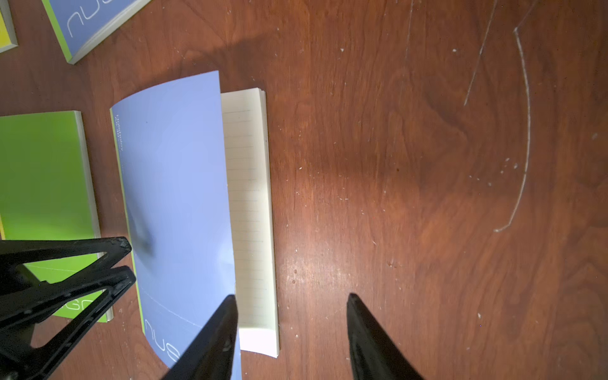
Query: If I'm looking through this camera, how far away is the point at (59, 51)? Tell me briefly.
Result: The z-distance from the camera to the point at (59, 51) is 19.8 cm.
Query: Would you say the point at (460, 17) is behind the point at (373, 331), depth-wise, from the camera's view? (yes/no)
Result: yes
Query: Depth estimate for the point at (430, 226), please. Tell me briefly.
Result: The depth of the point at (430, 226) is 14.9 cm.
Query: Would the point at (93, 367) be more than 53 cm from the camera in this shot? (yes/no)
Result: no
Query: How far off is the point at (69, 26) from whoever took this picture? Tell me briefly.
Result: The point at (69, 26) sits 18.6 cm from the camera.
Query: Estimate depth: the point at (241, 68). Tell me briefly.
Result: The point at (241, 68) sits 16.3 cm from the camera.
